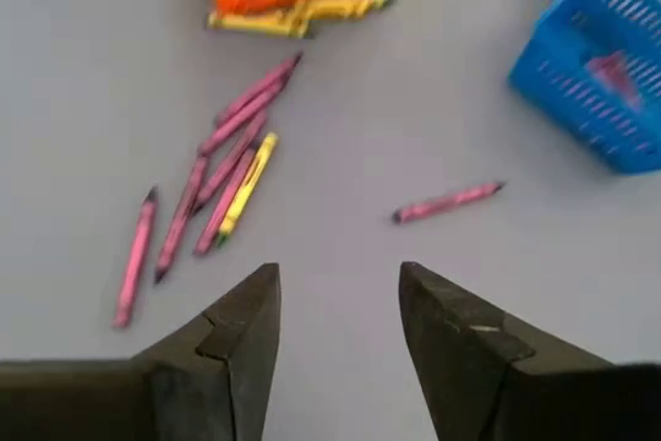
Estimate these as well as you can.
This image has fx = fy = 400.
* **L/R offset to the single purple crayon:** right 9.2 centimetres
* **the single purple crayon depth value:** 28.8 centimetres
